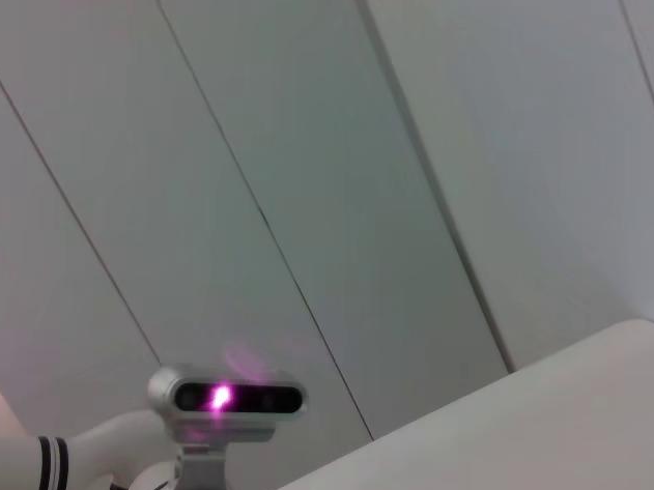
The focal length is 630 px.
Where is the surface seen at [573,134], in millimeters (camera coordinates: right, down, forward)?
(261, -117, 668)

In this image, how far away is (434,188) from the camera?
1.37m

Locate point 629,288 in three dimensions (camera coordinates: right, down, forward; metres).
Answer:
(0.341, 0.049, 0.710)

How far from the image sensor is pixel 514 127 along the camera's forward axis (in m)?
0.79

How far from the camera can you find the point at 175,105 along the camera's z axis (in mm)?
1313

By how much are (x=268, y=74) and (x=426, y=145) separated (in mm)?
355

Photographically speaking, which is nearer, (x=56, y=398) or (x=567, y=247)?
(x=567, y=247)

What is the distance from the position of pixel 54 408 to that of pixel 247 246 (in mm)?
595

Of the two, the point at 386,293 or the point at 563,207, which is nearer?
the point at 563,207

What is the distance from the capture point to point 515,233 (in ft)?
3.19

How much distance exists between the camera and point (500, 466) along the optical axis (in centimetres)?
58.1

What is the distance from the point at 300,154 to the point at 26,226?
0.61 m

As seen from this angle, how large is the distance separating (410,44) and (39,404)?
1.14 meters

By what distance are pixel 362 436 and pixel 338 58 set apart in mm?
862

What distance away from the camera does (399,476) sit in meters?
0.66

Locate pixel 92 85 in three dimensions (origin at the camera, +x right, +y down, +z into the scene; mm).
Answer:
(-477, -326, 1297)

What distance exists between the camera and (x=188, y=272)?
1.40 meters

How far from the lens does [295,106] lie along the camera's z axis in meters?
1.31

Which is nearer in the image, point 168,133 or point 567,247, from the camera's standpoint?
point 567,247

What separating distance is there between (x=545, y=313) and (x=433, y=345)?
17.71 inches

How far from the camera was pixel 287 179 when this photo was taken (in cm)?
135.3
